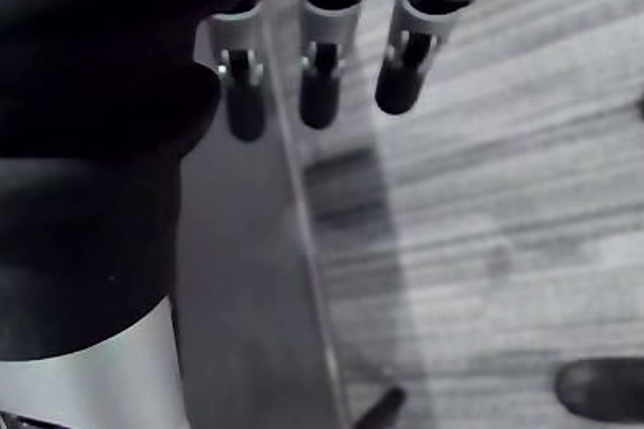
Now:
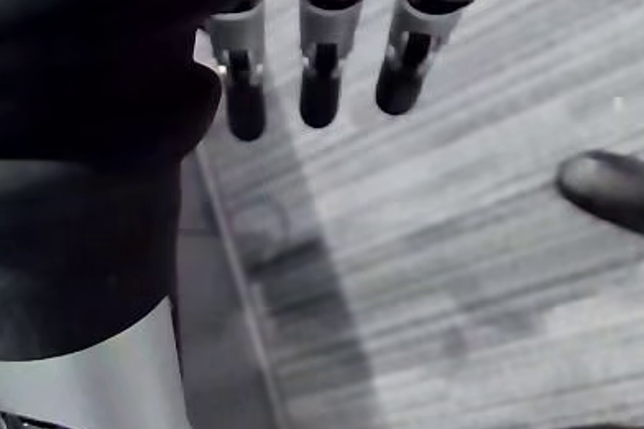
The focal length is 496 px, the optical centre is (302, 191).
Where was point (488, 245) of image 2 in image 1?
[551, 167]
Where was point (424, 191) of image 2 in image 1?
[489, 104]
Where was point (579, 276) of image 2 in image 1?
out of view
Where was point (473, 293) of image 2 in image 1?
[527, 215]
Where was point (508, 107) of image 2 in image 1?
[599, 16]
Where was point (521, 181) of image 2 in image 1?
[602, 99]
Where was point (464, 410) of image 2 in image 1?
[497, 329]
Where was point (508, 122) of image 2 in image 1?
[596, 33]
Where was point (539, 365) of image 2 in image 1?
[585, 293]
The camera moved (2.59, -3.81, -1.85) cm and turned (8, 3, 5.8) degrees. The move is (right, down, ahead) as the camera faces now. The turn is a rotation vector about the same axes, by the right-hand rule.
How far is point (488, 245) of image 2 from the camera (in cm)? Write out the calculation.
Match in image 1: (551, 167)
Lens distortion: small
Without the rotation = (551, 167) rotated by (-8, -3, -5.8) degrees = (519, 213)
Parallax in y = 213 - 245 = -32 px
Pixels from centre = 213 - 191 = 22 px
Depth = (focal length · move down - pixels from centre · move ahead) / parallax = (496 · (-3.81) - 22 · (-1.85)) / (-32) = (-1889.76 - (-40.7)) / (-32) = -1849.06 / (-32) = 57.8 cm
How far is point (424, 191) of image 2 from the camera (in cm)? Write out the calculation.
Match in image 1: (489, 104)
Lens distortion: small
Without the rotation = (489, 104) rotated by (-8, -3, -5.8) degrees = (451, 158)
Parallax in y = 158 - 191 = -33 px
Pixels from centre = 158 - 191 = -33 px
Depth = (focal length · move down - pixels from centre · move ahead) / parallax = (496 · (-3.81) - (-33) · (-1.85)) / (-33) = (-1889.76 - 61.05) / (-33) = -1950.81 / (-33) = 59.1 cm
